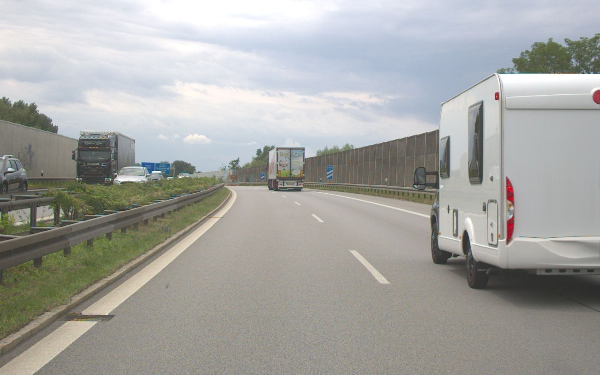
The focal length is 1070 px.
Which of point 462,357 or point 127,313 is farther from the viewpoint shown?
point 127,313

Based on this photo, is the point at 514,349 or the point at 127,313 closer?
the point at 514,349

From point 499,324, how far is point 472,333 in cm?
62

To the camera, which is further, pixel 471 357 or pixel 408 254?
pixel 408 254

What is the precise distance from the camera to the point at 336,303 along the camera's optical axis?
1225 cm

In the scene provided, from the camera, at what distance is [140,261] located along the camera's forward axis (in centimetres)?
1674

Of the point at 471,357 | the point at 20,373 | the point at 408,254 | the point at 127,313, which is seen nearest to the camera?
the point at 20,373

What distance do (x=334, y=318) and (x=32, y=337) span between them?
315 centimetres

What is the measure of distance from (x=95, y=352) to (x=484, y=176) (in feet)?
20.5

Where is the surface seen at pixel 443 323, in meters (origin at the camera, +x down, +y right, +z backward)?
(1.39, 1.45, -10.67)

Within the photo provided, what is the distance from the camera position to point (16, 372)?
8031 millimetres

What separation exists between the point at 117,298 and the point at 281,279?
301 centimetres

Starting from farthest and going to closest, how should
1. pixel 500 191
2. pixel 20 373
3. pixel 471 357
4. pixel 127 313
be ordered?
pixel 500 191
pixel 127 313
pixel 471 357
pixel 20 373

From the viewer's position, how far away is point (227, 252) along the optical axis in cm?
1955

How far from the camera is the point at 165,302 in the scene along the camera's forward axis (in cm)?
1224

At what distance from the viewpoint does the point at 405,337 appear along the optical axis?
9800mm

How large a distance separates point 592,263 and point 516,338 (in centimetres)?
153

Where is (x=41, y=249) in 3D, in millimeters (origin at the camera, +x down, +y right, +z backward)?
(751, -2930, -12228)

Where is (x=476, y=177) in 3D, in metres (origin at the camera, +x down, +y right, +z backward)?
(-0.09, 2.35, -14.09)

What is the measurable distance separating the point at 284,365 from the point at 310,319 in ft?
8.28

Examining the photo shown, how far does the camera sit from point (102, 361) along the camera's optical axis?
851 cm

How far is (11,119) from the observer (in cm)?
7156

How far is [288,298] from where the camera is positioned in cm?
1267
